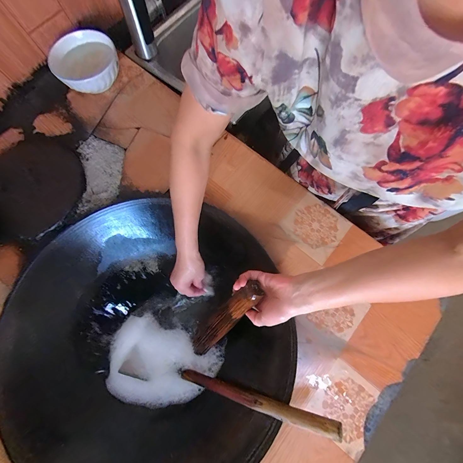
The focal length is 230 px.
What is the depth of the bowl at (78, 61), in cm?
57.5
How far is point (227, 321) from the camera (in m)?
0.47
